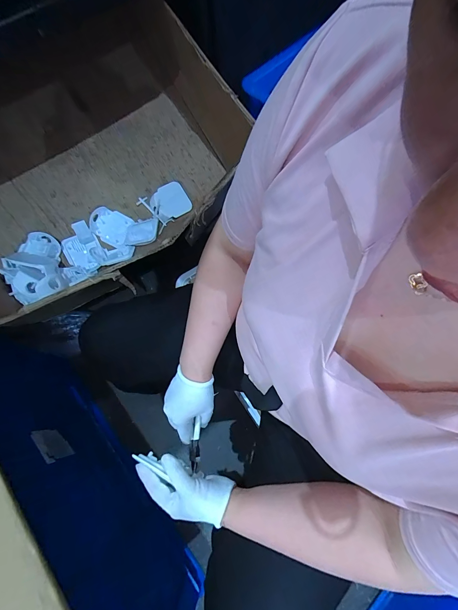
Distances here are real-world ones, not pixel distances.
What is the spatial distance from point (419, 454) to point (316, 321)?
119mm

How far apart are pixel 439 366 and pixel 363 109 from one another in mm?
167

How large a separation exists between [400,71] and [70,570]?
0.849 meters

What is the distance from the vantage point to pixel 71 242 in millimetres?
719

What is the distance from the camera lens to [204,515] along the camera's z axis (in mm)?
390

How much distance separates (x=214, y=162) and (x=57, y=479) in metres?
0.888

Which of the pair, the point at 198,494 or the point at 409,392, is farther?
the point at 198,494

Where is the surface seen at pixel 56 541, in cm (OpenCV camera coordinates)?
(-34.0, 46.7, 56.4)

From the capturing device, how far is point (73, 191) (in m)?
0.705

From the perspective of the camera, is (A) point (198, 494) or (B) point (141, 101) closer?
(A) point (198, 494)

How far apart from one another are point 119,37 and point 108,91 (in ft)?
0.552

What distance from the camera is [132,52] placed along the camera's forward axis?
24.38 inches

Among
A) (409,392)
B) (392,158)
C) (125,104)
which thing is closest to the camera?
(392,158)

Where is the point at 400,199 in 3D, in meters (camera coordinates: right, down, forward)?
(0.096, -0.059, 0.161)

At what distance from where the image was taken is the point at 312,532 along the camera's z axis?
0.338 m

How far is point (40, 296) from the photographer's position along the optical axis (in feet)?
1.924

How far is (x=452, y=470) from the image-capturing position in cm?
19.5

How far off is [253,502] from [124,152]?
809 millimetres

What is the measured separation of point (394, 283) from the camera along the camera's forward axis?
19.2 cm

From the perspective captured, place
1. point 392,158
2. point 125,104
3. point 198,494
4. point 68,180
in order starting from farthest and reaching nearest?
point 125,104
point 68,180
point 198,494
point 392,158

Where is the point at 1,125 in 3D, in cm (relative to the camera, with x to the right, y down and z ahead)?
(-44.4, -35.1, 55.9)

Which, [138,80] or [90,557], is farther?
[138,80]

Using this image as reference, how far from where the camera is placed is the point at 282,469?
0.805 meters
